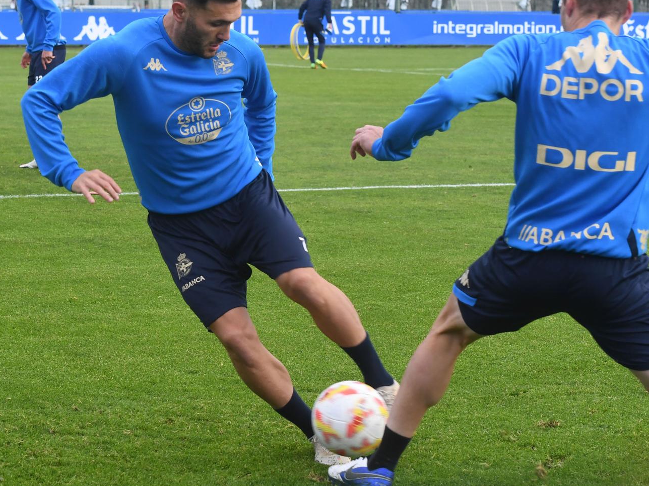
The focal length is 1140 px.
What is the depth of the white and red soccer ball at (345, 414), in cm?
435.5
